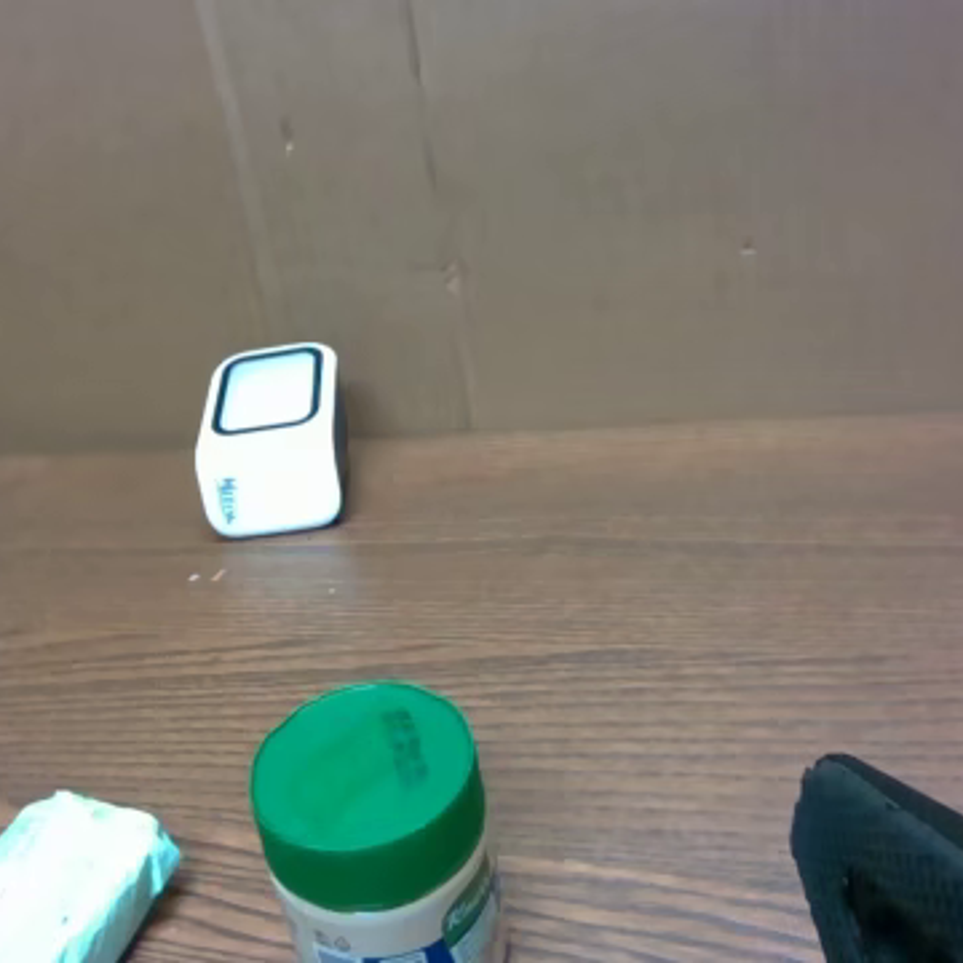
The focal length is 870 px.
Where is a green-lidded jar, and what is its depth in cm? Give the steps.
Location: (367, 774)
Opposite edges: (263, 847), (485, 814)
Span in pixels = √((485 - 263)² + (847 - 814)²) = 224 px
Physical span ≈ 6.1 cm
Depth = focal length · physical span / span in pixels = 870 · 6.1 / 224 = 23.7 cm
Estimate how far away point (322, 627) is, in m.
0.454
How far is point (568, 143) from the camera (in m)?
0.542
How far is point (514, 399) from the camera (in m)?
0.633
